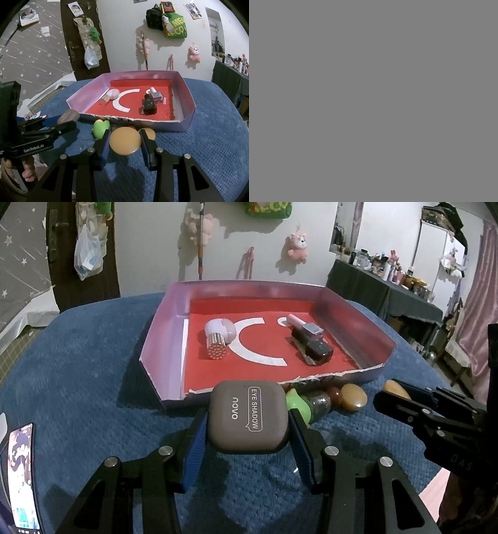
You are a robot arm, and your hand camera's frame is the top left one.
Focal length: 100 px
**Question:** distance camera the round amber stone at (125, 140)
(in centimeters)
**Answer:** Roughly 10.4 cm.

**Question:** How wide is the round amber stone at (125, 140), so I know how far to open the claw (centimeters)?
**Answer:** It measures about 3.7 cm.

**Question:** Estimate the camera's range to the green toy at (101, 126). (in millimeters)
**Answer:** I'd say 193 mm.

